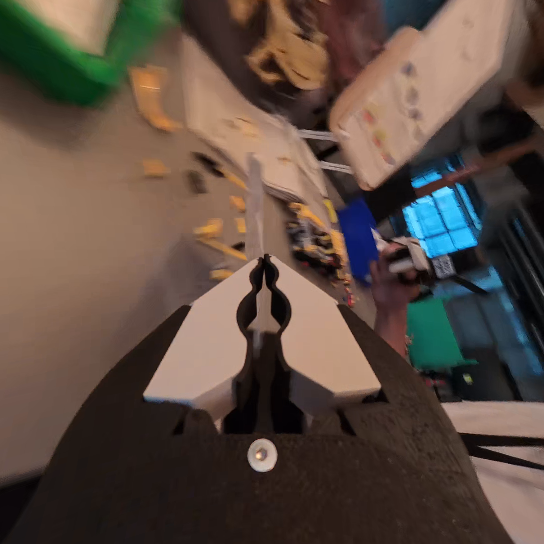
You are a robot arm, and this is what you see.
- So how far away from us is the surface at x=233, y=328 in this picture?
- Its depth is about 8.4 centimeters.
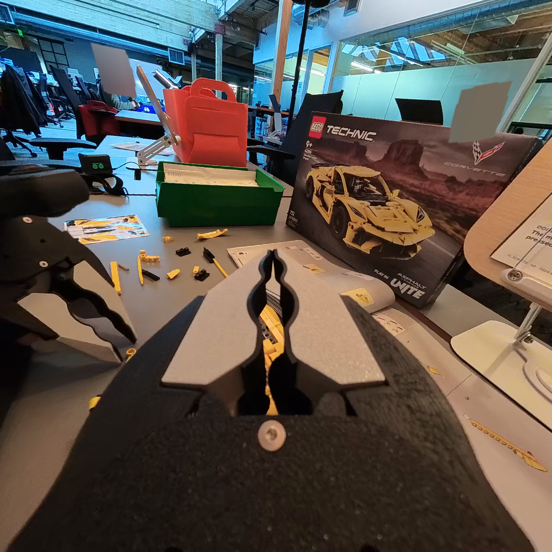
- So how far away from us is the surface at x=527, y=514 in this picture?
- Its depth is about 18.9 centimeters.
